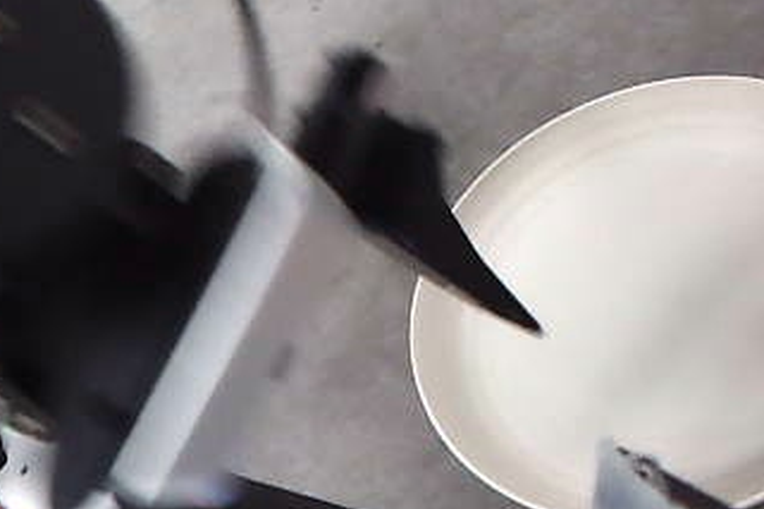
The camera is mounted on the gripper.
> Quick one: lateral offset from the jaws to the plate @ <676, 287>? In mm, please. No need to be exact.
174 to the right
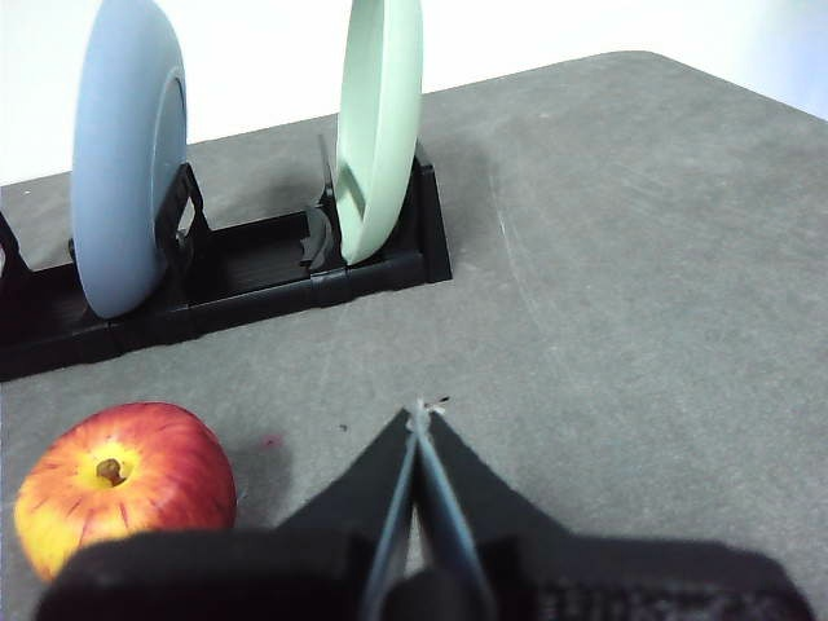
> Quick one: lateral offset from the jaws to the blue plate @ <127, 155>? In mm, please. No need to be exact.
144 to the left
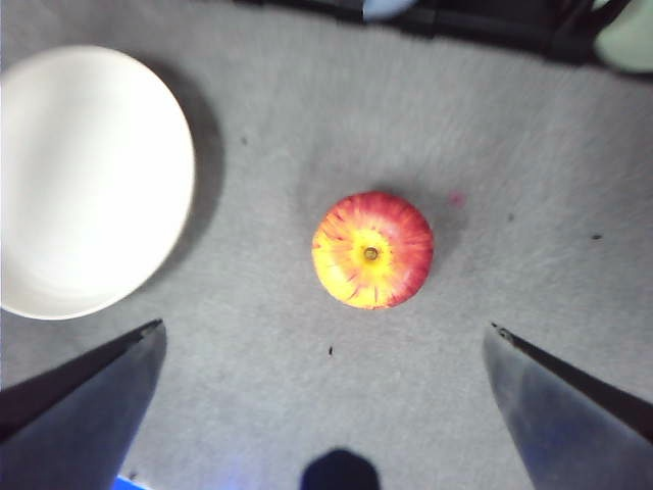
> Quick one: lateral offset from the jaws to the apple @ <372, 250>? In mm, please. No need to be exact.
22 to the right
